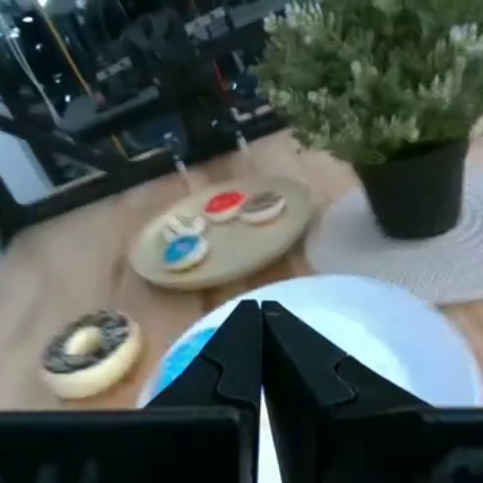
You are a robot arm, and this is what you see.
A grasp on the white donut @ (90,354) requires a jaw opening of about 0.08 meters.
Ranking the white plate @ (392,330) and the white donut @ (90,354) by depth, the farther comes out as the white donut.
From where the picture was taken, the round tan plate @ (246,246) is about 0.44 meters away.
